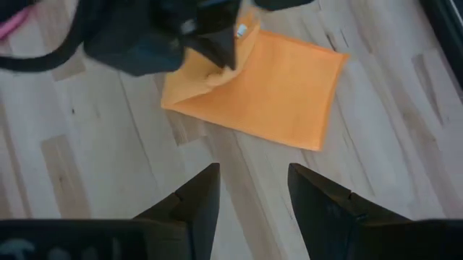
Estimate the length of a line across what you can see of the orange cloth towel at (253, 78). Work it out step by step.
Real size: about 14.7 cm
Edge pixels: (238, 129), (268, 32)
Size in the image = sqrt((268 - 238)^2 + (129 - 32)^2) = 102 px
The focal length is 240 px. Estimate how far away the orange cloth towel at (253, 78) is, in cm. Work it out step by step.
Distance = focal length * real size / size in the image = 240 * 14.7 / 102 = 34.6 cm
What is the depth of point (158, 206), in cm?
6.5
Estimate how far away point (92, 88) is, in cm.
32.7
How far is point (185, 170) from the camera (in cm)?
31.7
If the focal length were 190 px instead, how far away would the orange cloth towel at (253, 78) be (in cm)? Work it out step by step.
Distance = focal length * real size / size in the image = 190 * 14.7 / 102 = 27.4 cm
